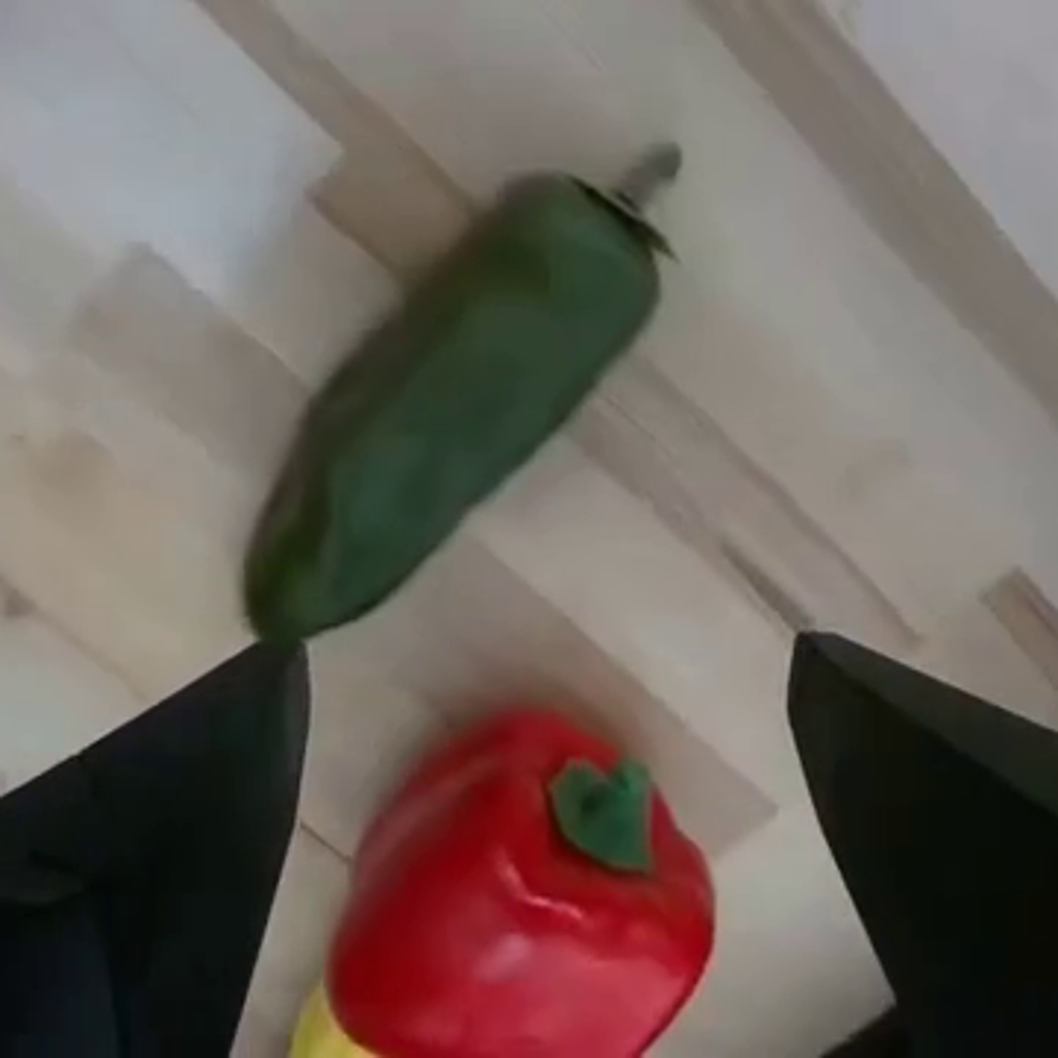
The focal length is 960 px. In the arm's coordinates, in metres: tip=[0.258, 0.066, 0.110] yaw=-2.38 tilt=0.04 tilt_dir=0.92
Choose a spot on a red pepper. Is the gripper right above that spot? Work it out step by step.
Red pepper: pixel (518, 900)
Where the gripper would land: (557, 453)
Gap right in the image ≈ -0.007 m
Gap up in the image ≈ -0.081 m
Image right, in the arm's axes = (cos(yaw), sin(yaw)) = (cos(-2.38), sin(-2.38)) = (-0.724, -0.690)
Image up, in the arm's axes = (-sin(yaw), cos(yaw)) = (0.690, -0.724)
Move = gap right × image right + gap up × image up = -0.007 × (-0.724, -0.690) + (-0.081) × (0.690, -0.724) = (-0.051, 0.063) m
Target = tip + move = (0.258, 0.066) + (-0.051, 0.063) = (0.207, 0.129) m
Length of the move = √((-0.051)² + 0.063²) = 0.081 m
Lined up (within 0.02 m)? 0.081 ≥ 0.02, so no
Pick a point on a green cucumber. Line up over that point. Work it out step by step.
Green cucumber: pixel (445, 395)
Where the gripper would land: (557, 453)
Gap right in the image ≈ -0.024 m
Gap up in the image ≈ 0.011 m
Image right, in the arm's axes = (cos(yaw), sin(yaw)) = (cos(-2.38), sin(-2.38)) = (-0.724, -0.690)
Image up, in the arm's axes = (-sin(yaw), cos(yaw)) = (0.690, -0.724)
Move = gap right × image right + gap up × image up = -0.024 × (-0.724, -0.690) + 0.011 × (0.690, -0.724) = (0.025, 0.009) m
Target = tip + move = (0.258, 0.066) + (0.025, 0.009) = (0.283, 0.075) m
Length of the move = √(0.025² + 0.009²) = 0.027 m
Already lined up (within 0.02 m)? 0.027 ≥ 0.02, so no
